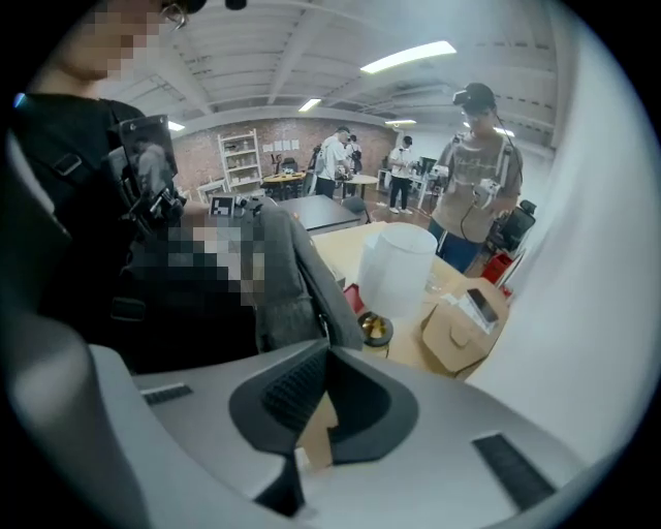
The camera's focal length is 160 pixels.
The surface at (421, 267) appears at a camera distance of 10.7 inches.
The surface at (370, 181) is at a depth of 112.4 inches.
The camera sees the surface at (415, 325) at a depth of 21.7 inches.
